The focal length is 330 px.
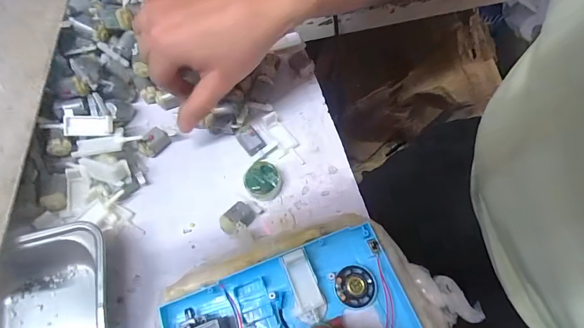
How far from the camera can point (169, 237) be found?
28.8cm

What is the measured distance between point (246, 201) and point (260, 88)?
124mm

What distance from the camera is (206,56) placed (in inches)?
9.42

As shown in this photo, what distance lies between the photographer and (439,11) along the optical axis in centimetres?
44.5

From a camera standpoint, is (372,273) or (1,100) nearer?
(372,273)

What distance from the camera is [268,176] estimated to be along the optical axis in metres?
0.29

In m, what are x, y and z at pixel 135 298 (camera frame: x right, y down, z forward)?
(-0.125, 0.108, 0.263)

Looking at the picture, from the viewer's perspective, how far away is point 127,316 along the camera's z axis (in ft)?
0.85

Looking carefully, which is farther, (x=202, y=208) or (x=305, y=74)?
(x=305, y=74)

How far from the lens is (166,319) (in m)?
0.22

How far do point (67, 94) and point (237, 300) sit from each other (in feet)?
0.82

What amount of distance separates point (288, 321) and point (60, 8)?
362 mm

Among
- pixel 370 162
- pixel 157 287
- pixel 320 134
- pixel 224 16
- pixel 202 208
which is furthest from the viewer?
pixel 370 162

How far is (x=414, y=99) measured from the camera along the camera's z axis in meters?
0.65

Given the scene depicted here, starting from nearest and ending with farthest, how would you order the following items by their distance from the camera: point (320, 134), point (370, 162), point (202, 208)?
point (202, 208) < point (320, 134) < point (370, 162)

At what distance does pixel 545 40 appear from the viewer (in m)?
0.19

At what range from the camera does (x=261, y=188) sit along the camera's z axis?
290 millimetres

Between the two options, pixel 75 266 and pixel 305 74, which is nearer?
pixel 75 266

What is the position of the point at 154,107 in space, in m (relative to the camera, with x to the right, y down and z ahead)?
(-0.145, -0.059, 0.346)

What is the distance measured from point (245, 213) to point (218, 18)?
154mm

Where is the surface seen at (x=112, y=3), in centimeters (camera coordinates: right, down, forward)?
(-21.0, -18.7, 38.2)

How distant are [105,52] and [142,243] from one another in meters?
0.19

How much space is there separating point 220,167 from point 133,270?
0.12m
